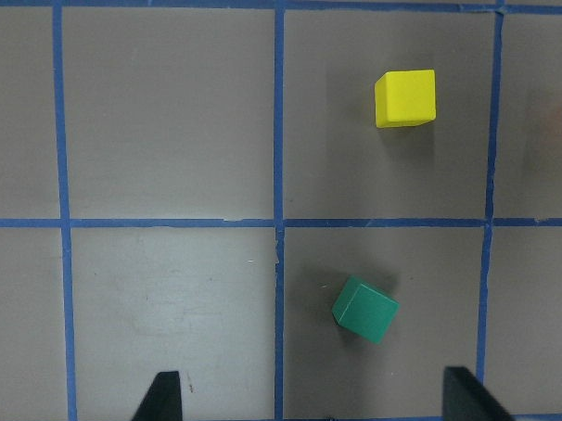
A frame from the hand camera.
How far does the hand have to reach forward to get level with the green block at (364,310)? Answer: Around 28.5 cm to go.
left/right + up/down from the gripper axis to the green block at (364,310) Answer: Move the gripper 7.8 cm right and 6.5 cm down.
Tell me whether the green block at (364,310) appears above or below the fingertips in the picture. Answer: In the picture, the green block at (364,310) is above the fingertips.
